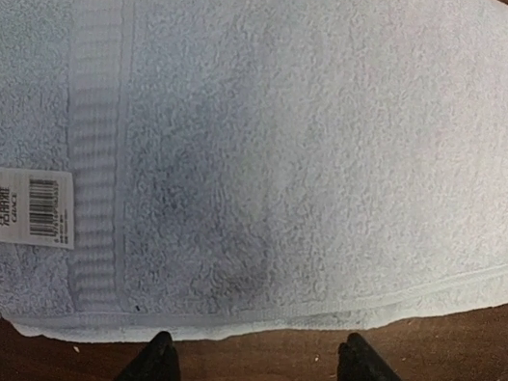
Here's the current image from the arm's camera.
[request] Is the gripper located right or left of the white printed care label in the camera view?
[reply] right
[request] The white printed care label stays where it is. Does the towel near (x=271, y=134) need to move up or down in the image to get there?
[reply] down
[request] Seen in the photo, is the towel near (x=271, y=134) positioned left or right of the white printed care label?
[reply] right
